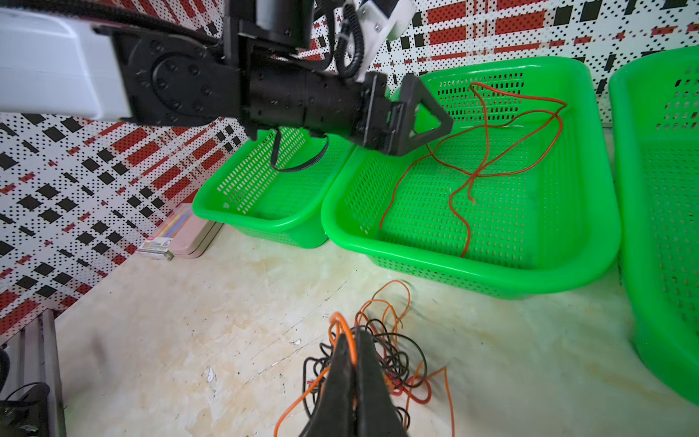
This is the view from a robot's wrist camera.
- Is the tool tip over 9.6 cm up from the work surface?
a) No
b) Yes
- b) Yes
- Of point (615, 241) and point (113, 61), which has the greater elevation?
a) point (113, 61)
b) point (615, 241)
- a) point (113, 61)
